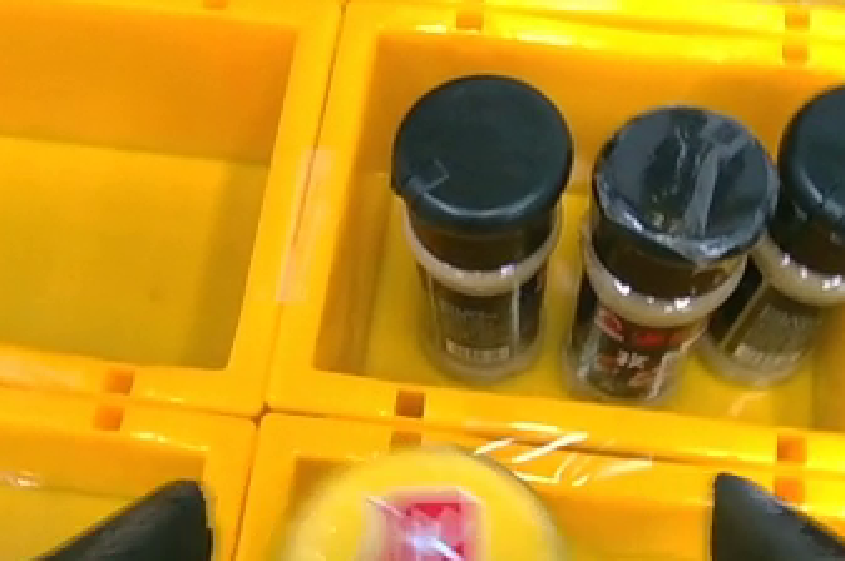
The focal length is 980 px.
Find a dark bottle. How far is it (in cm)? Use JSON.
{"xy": [683, 181], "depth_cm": 21.3}
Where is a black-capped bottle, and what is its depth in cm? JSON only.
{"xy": [482, 149], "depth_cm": 21.7}
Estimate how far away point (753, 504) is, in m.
0.13
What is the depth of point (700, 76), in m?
0.27
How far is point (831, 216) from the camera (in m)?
0.21
